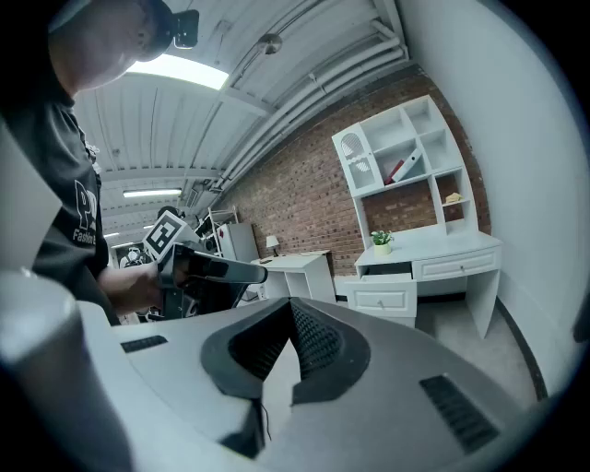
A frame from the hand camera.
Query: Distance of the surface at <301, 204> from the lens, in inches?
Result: 78.5 in
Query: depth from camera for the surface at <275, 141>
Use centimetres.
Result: 207.7 cm
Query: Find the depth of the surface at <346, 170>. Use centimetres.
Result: 119.7 cm
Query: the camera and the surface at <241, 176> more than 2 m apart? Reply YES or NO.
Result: YES
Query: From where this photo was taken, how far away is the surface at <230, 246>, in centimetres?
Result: 241.4 cm
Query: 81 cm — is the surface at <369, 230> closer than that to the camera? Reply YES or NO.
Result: NO
